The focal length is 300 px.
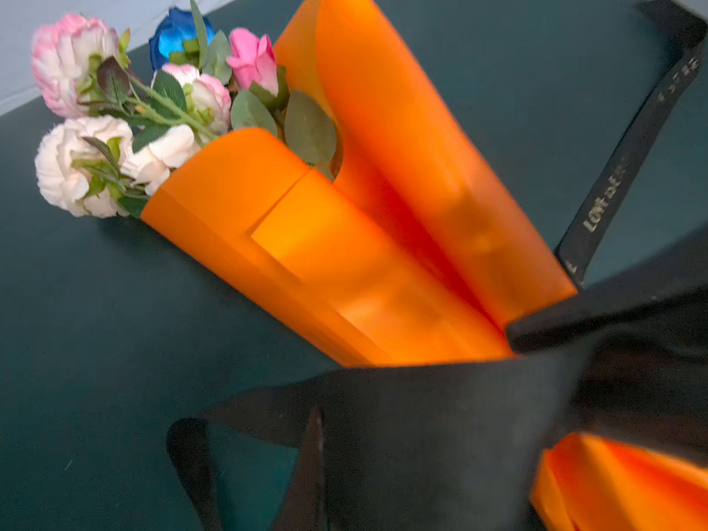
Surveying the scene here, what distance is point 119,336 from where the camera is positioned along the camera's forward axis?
0.20 meters

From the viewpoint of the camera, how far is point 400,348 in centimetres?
14.3

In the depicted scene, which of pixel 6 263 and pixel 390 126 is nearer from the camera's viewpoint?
pixel 390 126

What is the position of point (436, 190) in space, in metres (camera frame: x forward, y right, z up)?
(0.150, 0.040, 0.035)

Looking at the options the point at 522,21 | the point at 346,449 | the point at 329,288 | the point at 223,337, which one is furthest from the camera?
the point at 522,21

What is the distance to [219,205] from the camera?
0.14 m

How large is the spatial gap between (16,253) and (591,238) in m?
0.47

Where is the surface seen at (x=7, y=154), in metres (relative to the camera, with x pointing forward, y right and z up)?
(0.241, -0.320, 0.096)

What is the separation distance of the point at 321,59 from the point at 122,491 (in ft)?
0.83

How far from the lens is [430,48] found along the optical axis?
34.8 cm

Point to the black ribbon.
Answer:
(411,404)

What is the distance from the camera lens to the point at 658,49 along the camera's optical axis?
379 millimetres

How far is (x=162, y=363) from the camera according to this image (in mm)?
194

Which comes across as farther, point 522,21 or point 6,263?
point 522,21

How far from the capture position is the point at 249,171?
141mm

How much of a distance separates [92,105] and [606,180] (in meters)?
0.44

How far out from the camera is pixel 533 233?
0.16 meters

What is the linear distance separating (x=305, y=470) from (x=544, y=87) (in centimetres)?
40.9
